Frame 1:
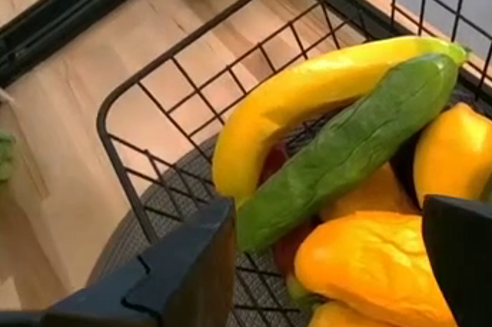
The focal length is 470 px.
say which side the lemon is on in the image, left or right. right
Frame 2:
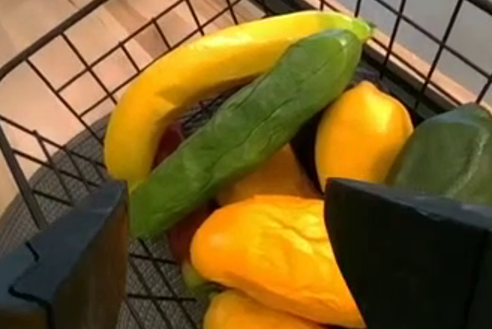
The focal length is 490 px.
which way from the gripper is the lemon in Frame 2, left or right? right
